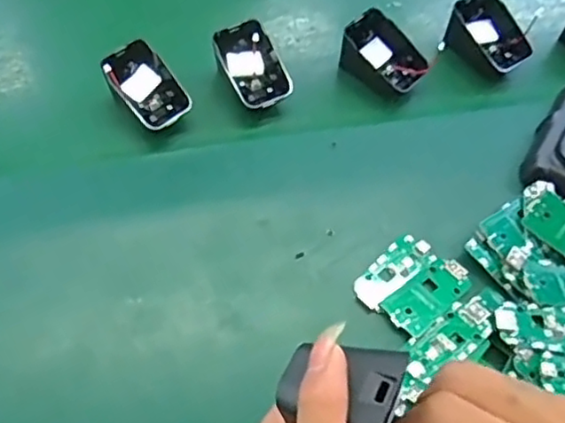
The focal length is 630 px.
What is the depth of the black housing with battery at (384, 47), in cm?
50.7
